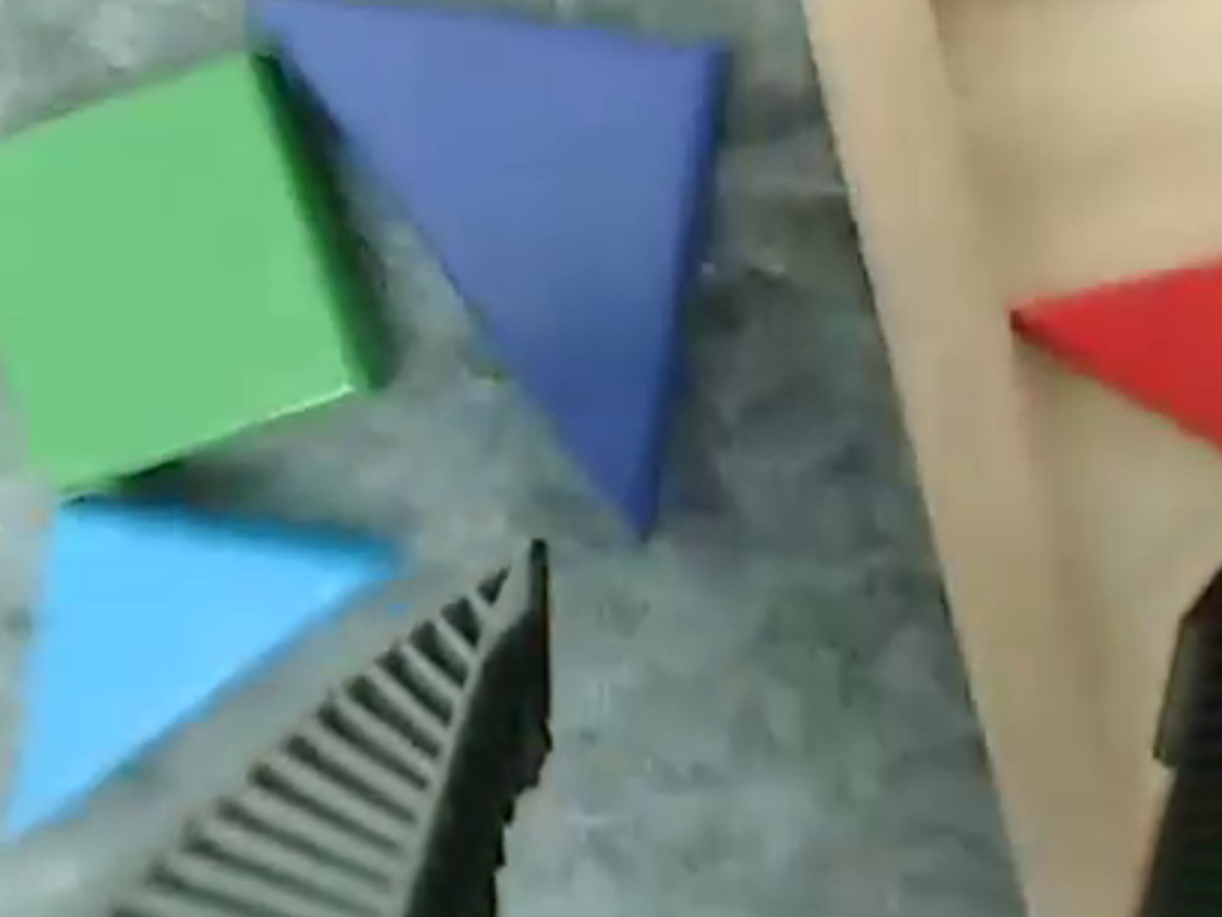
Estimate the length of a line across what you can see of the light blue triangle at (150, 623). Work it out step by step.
True size ≈ 2.4 cm
Opposite edges: (63, 504), (206, 700)
Apparent size = √((206 - 63)² + (700 - 504)²) = 243 px
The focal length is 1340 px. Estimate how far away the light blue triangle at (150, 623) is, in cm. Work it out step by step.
Distance from the camera = focal length × true size / apparent size = 1340 × 2.4 / 243 = 13.2 cm
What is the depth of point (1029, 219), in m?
0.136
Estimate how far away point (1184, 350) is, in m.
0.131
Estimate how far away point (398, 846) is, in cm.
8.7
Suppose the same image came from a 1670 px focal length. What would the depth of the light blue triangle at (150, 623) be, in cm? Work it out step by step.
Distance from the camera = focal length × true size / apparent size = 1670 × 2.4 / 243 = 16.5 cm
